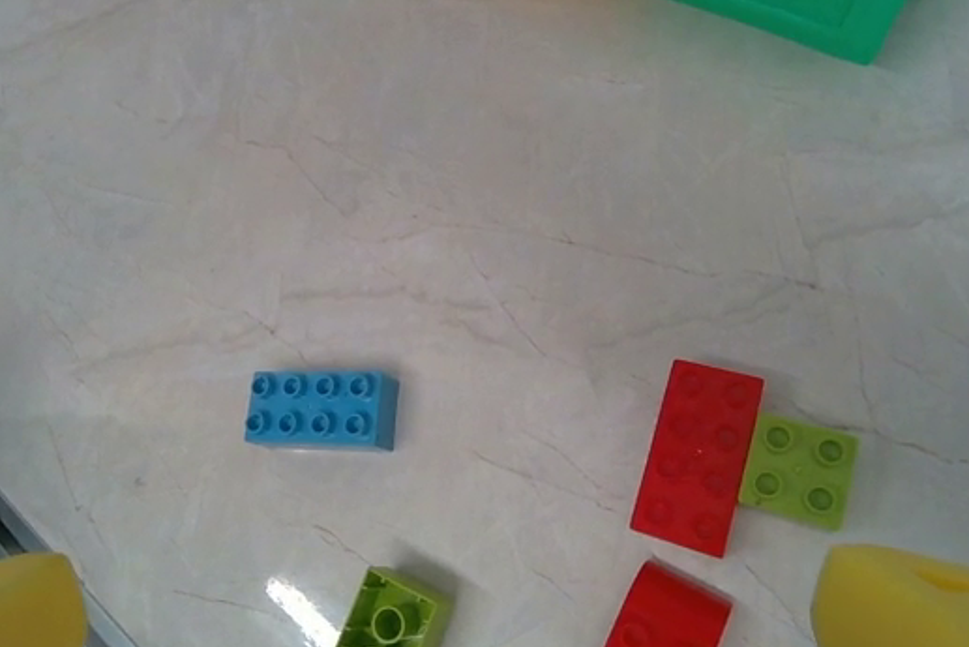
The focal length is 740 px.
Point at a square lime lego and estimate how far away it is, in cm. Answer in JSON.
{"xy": [801, 469], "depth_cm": 24.2}
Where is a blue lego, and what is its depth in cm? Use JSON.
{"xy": [323, 409], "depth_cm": 31.3}
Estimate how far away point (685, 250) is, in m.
0.300
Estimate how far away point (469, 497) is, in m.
0.299
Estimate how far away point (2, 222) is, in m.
0.457
